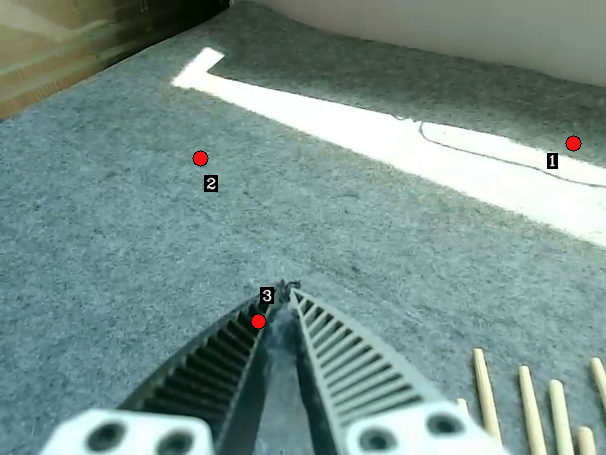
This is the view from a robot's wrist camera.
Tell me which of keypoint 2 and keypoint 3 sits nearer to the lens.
Keypoint 3.
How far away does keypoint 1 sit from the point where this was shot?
322 mm.
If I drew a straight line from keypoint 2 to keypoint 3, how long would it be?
233 mm.
